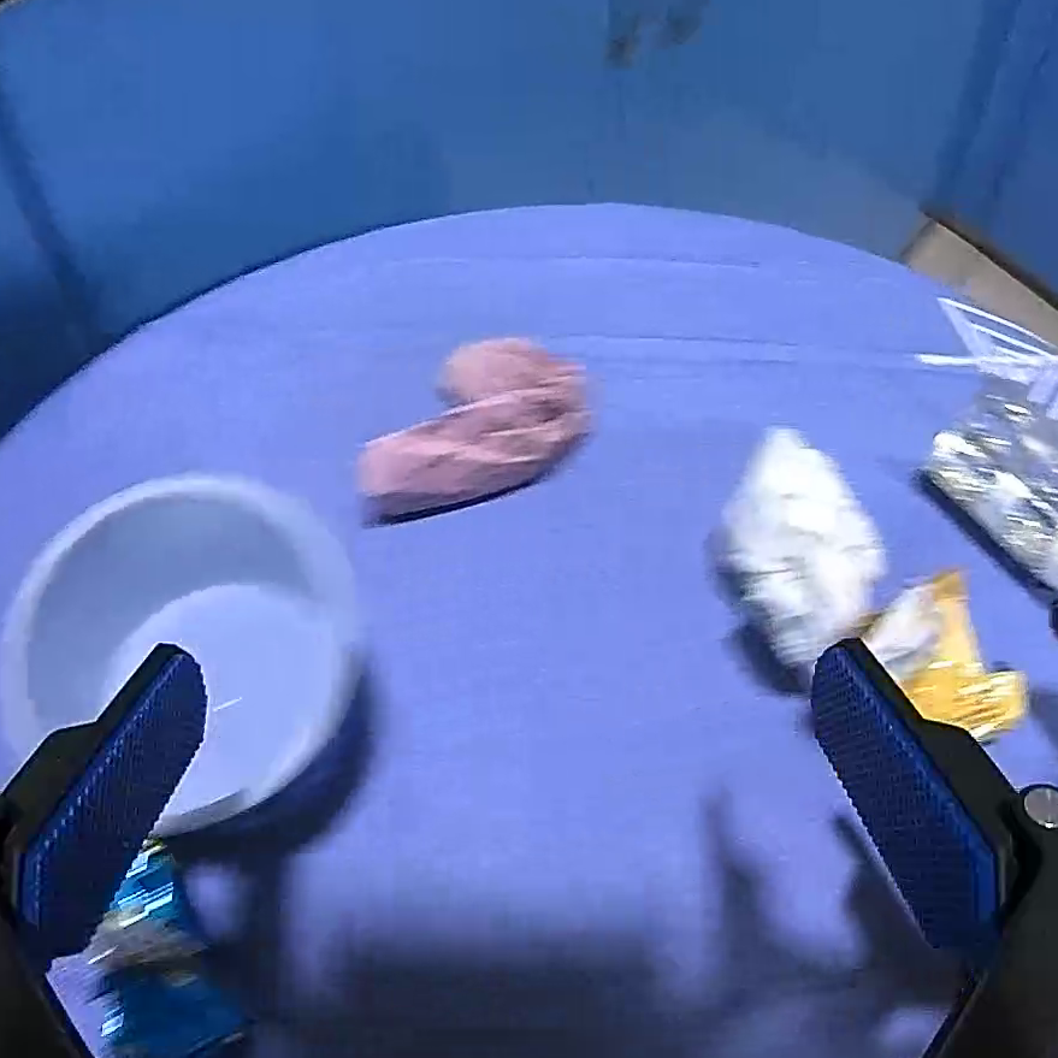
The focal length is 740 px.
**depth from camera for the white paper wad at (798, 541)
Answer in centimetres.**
19.2 centimetres

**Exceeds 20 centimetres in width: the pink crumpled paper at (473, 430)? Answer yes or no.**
no

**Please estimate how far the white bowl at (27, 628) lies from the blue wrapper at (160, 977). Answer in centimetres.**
9.0 centimetres

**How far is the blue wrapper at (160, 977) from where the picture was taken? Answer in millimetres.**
129 millimetres

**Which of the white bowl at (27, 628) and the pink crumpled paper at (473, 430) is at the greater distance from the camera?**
the pink crumpled paper

